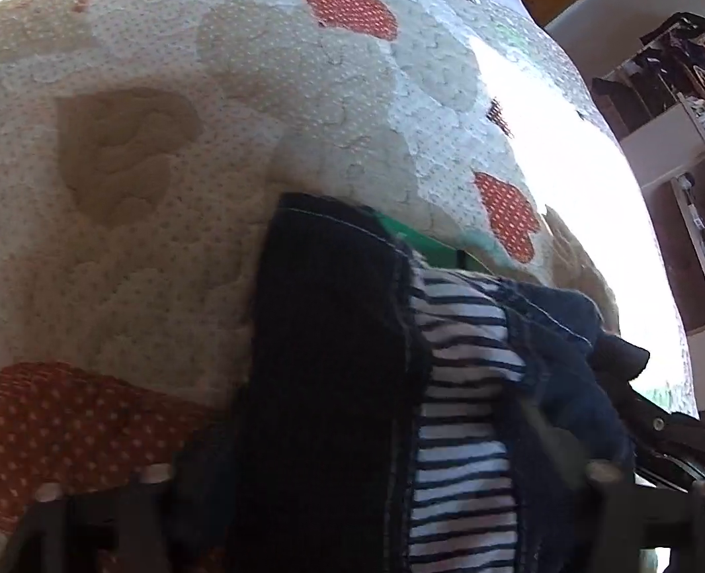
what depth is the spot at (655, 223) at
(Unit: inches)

Seen from the camera, the spot at (655, 223) lies at a depth of 50.5 inches.

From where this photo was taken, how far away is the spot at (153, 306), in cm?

The camera sees the spot at (153, 306) at a depth of 11.7 centimetres.

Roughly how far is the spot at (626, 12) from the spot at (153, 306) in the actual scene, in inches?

The 3D distance between the spot at (626, 12) and the spot at (153, 306) comes to 126.0 inches.

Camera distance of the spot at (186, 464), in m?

The estimated depth of the spot at (186, 464) from the camera is 0.080 metres.

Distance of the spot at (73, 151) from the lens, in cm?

The distance from the camera to the spot at (73, 151) is 11.6 centimetres.

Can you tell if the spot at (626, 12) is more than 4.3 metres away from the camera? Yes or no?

No

